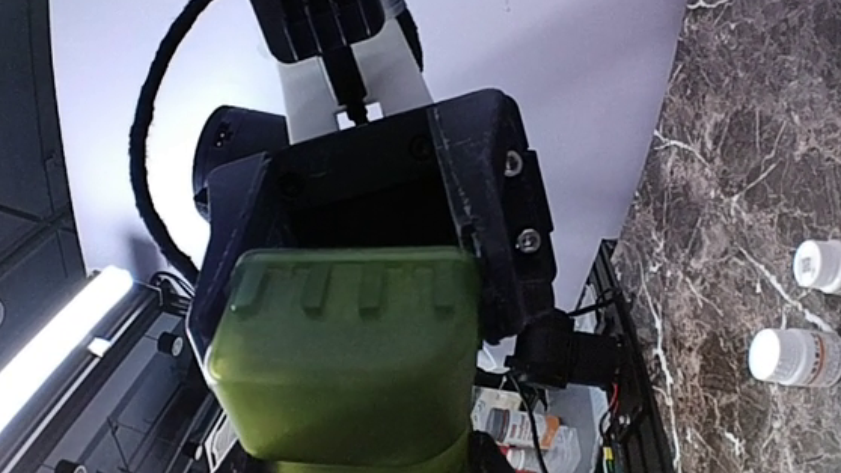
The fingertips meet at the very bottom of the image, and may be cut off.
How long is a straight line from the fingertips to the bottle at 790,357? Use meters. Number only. 0.255
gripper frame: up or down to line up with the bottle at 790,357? down
